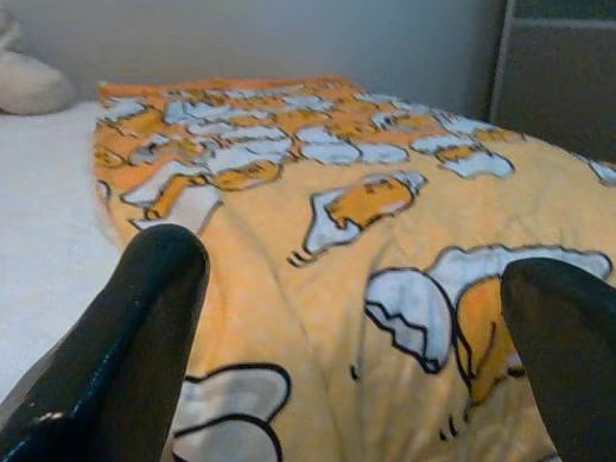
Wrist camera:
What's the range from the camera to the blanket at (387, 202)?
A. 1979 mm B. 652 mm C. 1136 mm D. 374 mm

B

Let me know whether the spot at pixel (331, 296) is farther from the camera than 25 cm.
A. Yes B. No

A

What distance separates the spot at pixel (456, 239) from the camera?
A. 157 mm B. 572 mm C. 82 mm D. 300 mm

B

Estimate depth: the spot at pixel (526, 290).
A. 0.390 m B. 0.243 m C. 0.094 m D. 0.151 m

C

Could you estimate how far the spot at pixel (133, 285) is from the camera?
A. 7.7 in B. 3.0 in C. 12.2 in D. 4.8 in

B

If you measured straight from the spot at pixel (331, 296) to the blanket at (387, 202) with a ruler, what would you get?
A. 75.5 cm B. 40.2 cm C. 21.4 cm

C

